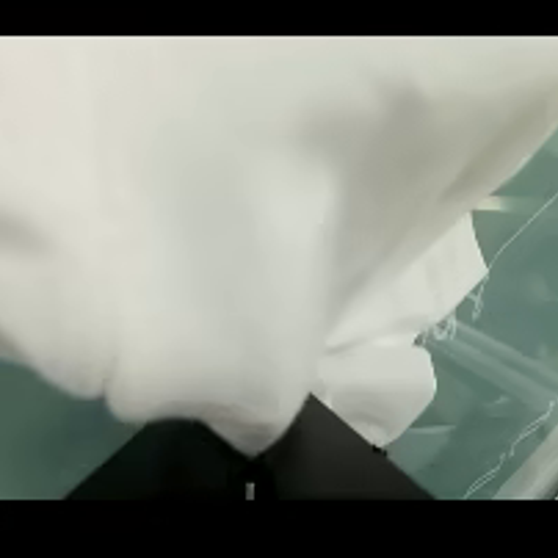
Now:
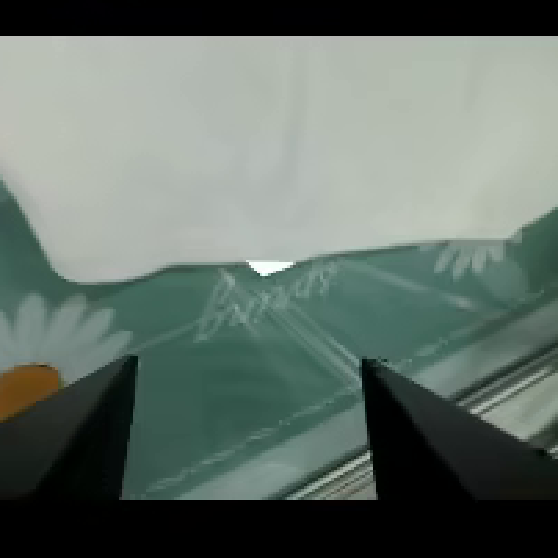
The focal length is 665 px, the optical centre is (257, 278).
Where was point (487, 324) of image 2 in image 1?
out of view
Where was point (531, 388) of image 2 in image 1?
out of view
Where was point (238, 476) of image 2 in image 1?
out of view
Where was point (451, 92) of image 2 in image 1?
out of view
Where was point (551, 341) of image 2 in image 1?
out of view
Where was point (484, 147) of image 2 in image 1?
out of view
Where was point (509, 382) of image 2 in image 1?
out of view
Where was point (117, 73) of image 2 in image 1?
out of view
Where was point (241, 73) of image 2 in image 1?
out of view
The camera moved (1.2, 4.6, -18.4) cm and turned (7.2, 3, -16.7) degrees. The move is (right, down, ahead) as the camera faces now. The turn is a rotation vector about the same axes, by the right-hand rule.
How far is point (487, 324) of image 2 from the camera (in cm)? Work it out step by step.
Match in image 1: out of view, so can't triangulate
Depth ≈ 52.3 cm
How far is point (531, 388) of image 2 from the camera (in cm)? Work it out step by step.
Match in image 1: out of view, so can't triangulate
Depth ≈ 57.9 cm
